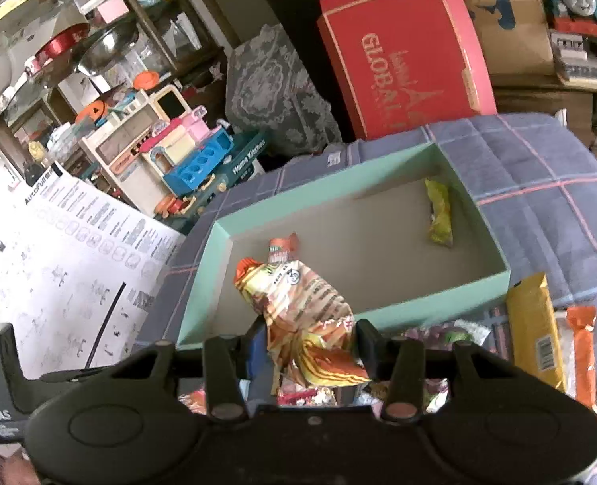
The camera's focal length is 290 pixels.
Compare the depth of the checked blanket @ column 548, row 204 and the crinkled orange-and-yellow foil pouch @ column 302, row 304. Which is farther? the checked blanket
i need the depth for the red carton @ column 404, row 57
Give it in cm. 51.4 cm
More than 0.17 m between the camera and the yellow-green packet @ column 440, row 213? yes
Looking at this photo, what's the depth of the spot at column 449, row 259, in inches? 11.9 in
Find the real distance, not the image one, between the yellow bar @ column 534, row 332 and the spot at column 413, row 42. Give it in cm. 58.7 cm
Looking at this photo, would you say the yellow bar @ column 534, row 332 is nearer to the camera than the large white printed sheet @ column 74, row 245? yes
